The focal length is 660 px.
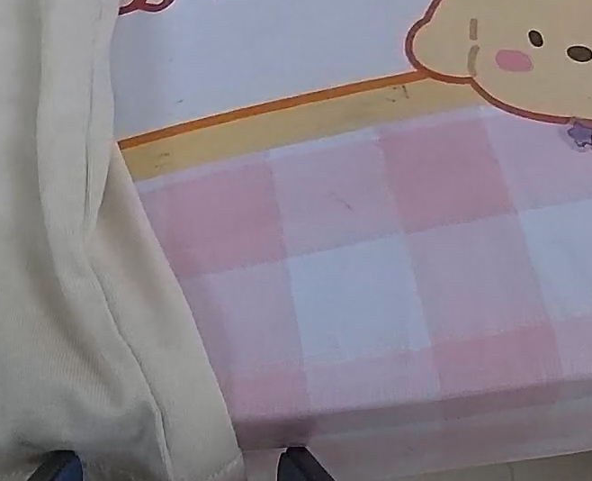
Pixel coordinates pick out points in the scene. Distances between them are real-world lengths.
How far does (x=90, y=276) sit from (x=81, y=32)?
7.8 cm

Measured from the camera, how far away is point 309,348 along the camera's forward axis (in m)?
0.14

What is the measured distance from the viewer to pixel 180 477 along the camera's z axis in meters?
0.12

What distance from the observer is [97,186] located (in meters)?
0.15

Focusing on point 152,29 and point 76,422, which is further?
point 152,29

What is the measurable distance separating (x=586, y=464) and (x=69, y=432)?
0.84m

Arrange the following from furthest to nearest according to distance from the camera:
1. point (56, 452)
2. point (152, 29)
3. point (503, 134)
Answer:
point (152, 29) > point (503, 134) > point (56, 452)

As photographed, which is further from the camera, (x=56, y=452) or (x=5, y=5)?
(x=5, y=5)

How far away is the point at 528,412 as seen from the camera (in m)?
0.13

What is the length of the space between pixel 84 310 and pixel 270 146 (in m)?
0.06

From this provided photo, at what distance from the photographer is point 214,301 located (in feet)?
0.47

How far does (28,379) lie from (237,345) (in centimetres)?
4.6

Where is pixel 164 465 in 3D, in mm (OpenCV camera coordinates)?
(-25, 43, 123)

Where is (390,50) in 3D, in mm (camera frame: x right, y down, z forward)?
(25, -49, 169)

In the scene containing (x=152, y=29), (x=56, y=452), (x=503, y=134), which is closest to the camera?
(x=56, y=452)

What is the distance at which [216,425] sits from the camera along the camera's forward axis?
12.8cm

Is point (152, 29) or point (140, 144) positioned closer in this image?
point (140, 144)

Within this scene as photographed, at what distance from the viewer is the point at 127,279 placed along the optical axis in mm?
141

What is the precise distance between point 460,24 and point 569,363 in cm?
9.2

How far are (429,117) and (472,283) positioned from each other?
0.04m

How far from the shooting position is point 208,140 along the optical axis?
0.541 ft

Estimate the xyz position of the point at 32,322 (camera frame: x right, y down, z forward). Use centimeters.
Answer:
(-5.9, 1.8, 14.2)

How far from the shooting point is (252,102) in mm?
168
